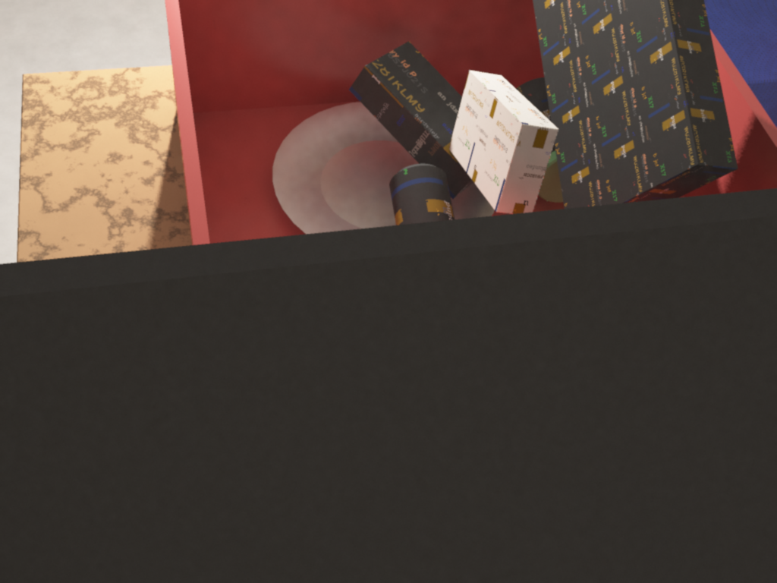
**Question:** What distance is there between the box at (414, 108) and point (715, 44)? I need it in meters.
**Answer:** 0.346 m

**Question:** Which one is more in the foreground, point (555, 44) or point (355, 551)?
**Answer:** point (355, 551)

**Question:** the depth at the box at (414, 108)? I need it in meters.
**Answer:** 1.029 m

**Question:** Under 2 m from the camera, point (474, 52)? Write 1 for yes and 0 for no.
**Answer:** 1

